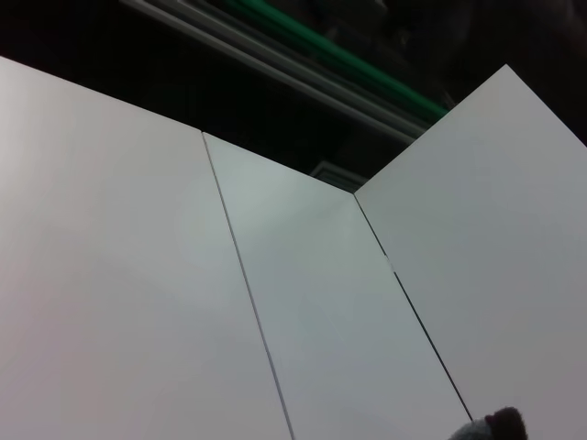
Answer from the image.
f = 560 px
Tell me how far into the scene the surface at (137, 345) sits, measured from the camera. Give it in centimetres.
51.9 cm
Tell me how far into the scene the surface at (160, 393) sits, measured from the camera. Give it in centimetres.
50.0 cm
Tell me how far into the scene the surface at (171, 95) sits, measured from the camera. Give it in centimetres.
178.6 cm
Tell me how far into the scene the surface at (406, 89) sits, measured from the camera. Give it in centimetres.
214.5 cm
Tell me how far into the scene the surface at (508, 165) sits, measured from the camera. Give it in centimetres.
91.0 cm
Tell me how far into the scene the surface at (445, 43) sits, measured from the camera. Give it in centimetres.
221.0 cm
